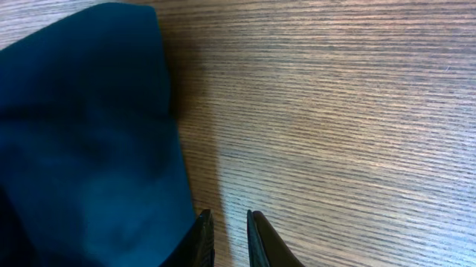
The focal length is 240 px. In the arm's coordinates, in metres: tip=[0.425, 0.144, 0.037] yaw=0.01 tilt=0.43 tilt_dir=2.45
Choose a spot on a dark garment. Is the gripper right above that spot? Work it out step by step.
Dark garment: at (97, 208)
Spot straight below the gripper: (263, 181)
Offset right in the image ≈ -0.101 m
Offset up in the image ≈ -0.022 m
Image right, in the arm's axes = (cos(yaw), sin(yaw)) = (cos(0.01), sin(0.01)) = (1.000, 0.010)
Image up, in the arm's axes = (-sin(yaw), cos(yaw)) = (-0.010, 1.000)
Move = offset right × image right + offset up × image up = -0.101 × (1.000, 0.010) + (-0.022) × (-0.010, 1.000) = (-0.101, -0.023) m
Goal = tip + move = (0.425, 0.144) + (-0.101, -0.023) = (0.324, 0.121) m
Distance to move = √((-0.101)² + (-0.023)²) = 0.104 m
Lined up (within 0.02 m)? 0.104 ≥ 0.02, so no
